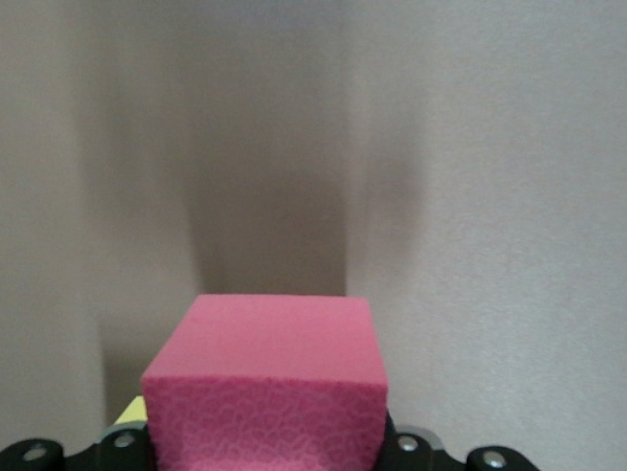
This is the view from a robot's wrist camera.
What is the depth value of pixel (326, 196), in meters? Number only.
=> 0.194
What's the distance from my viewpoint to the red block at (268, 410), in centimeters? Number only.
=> 11.1
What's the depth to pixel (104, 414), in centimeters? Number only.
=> 23.7
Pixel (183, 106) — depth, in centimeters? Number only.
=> 19.5
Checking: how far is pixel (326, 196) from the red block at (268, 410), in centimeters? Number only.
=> 10.2
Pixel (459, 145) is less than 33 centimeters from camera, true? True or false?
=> True
